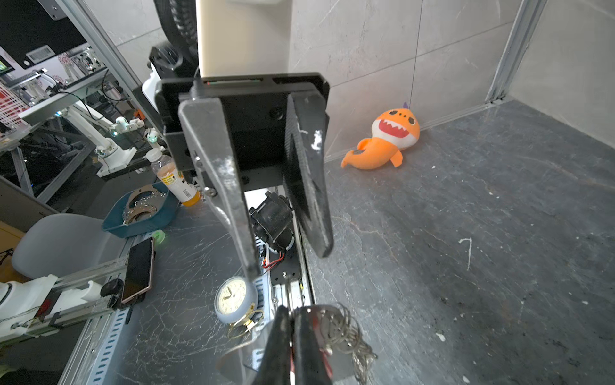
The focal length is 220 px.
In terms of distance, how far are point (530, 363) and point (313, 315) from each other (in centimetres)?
39.4

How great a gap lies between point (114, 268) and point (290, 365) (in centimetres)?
76.8

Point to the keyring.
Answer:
(346, 329)

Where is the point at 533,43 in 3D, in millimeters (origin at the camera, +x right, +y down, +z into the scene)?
(656, -380, 590)

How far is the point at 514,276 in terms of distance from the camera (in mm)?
374

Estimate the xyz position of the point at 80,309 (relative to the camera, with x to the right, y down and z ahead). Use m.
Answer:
(-0.552, 0.283, 0.559)

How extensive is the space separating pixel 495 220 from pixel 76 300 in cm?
104.9

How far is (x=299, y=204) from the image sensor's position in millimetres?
129

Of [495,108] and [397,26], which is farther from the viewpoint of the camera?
[495,108]

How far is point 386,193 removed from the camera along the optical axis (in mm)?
556

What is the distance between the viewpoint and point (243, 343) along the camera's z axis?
416mm

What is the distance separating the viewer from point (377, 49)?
58.5cm

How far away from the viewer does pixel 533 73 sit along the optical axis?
1.993 feet

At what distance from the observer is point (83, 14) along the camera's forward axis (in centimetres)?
44.3

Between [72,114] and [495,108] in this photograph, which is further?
[72,114]

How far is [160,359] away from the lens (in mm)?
444

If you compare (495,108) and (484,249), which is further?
(495,108)

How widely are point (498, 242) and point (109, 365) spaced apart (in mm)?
834
